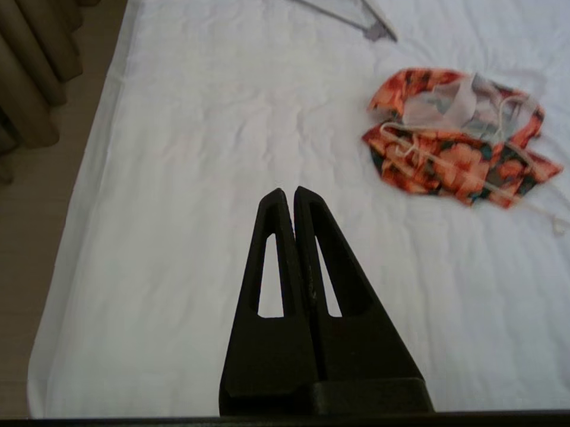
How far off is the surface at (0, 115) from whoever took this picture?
I'd estimate 130.0 centimeters.
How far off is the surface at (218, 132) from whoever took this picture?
I'd estimate 76.8 centimeters.
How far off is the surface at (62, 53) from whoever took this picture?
I'd estimate 146.6 centimeters.
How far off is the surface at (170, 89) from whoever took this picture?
I'd estimate 80.8 centimeters.
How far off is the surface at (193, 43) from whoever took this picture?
I'd estimate 87.8 centimeters.
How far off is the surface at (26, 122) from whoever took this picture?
I'd estimate 129.1 centimeters.
